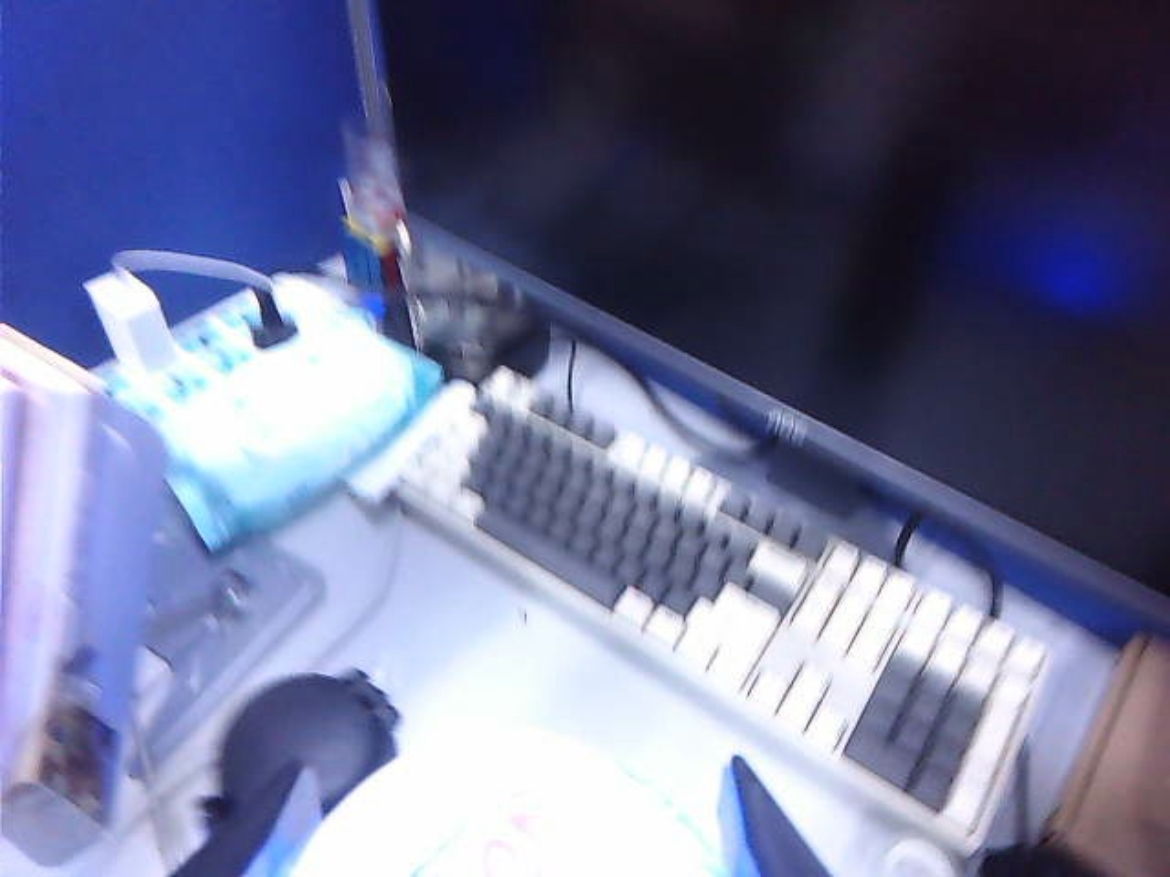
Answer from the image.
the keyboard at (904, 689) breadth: 13.7 cm
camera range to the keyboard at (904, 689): 50.8 cm
